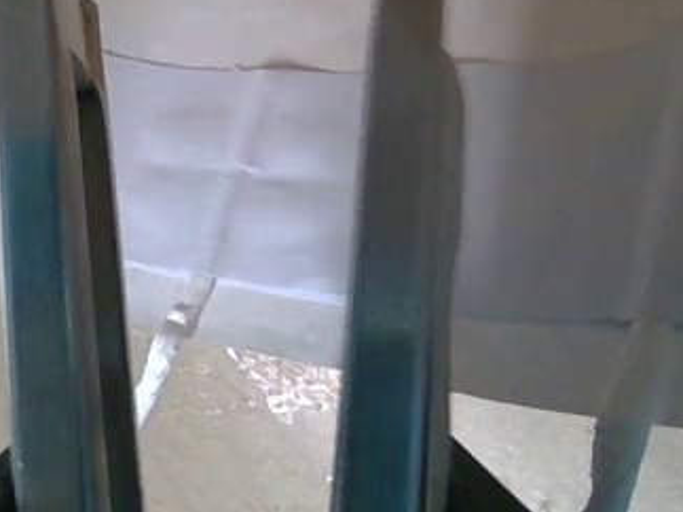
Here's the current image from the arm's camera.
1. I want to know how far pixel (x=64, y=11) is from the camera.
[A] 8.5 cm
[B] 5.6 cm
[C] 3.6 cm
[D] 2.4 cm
[A] 8.5 cm
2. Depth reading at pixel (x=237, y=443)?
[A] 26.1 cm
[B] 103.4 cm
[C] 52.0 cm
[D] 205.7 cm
[A] 26.1 cm
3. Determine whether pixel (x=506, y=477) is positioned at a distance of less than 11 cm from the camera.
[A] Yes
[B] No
[B] No
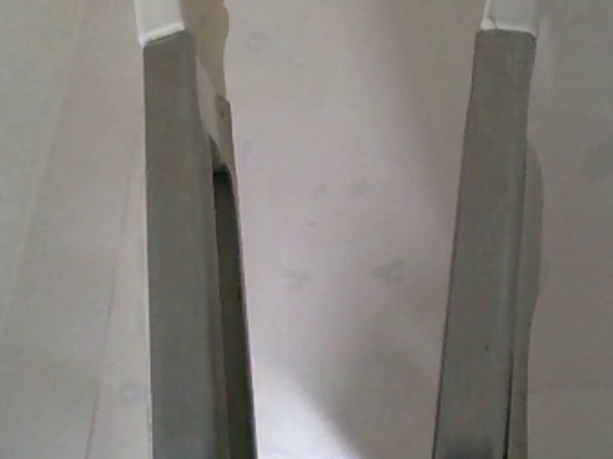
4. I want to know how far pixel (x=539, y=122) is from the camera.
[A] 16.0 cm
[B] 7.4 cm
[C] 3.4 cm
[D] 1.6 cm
[A] 16.0 cm
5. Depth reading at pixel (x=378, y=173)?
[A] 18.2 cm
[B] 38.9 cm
[A] 18.2 cm
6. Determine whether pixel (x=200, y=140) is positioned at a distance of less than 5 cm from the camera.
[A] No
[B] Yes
[A] No
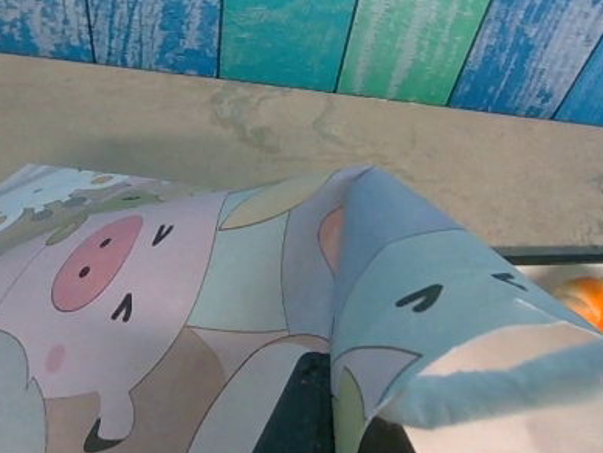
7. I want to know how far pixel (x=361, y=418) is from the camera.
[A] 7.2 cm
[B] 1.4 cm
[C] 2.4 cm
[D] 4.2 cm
[A] 7.2 cm
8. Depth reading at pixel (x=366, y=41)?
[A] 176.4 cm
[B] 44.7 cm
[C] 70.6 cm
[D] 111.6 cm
[B] 44.7 cm
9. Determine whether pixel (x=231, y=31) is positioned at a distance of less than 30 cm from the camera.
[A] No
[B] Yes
[A] No
